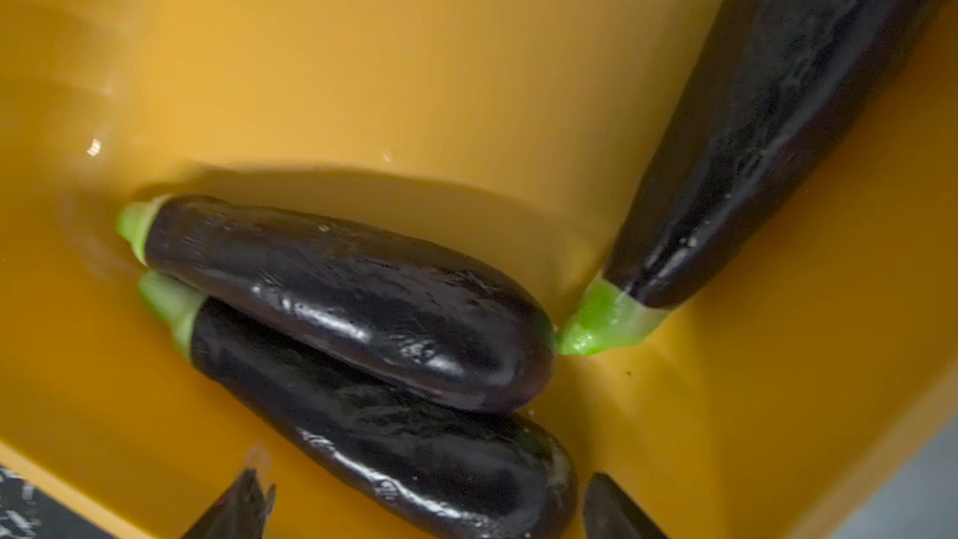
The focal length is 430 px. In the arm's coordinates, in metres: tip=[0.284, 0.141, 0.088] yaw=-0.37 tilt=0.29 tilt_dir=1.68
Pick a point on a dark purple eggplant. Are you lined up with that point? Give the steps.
Dark purple eggplant: pixel (474, 475)
Where the gripper would land: (443, 406)
Gap right in the picture ≈ 0.010 m
Gap up in the picture ≈ -0.015 m
Picture right, in the arm's axes = (cos(yaw), sin(yaw)) = (cos(-0.37), sin(-0.37)) = (0.932, -0.362)
Picture up, in the arm's axes = (-sin(yaw), cos(yaw)) = (0.362, 0.932)
Move = gap right × picture right + gap up × picture up = 0.010 × (0.932, -0.362) + (-0.015) × (0.362, 0.932) = (0.004, -0.018) m
Target = tip + move = (0.284, 0.141) + (0.004, -0.018) = (0.288, 0.123) m
Length of the move = √(0.004² + (-0.018)²) = 0.018 m
Lined up (within 0.02 m)? 0.018 < 0.02, so yes
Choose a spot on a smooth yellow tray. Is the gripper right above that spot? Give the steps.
Smooth yellow tray: pixel (401, 45)
Where the gripper would land: (443, 406)
Gap right in the picture ≈ -0.019 m
Gap up in the picture ≈ 0.102 m
Picture right, in the arm's axes = (cos(yaw), sin(yaw)) = (cos(-0.37), sin(-0.37)) = (0.932, -0.362)
Picture up, in the arm's axes = (-sin(yaw), cos(yaw)) = (0.362, 0.932)
Move = gap right × picture right + gap up × picture up = -0.019 × (0.932, -0.362) + 0.102 × (0.362, 0.932) = (0.019, 0.102) m
Target = tip + move = (0.284, 0.141) + (0.019, 0.102) = (0.303, 0.243) m
Length of the move = √(0.019² + 0.102²) = 0.104 m
Lined up (within 0.02 m)? 0.104 ≥ 0.02, so no
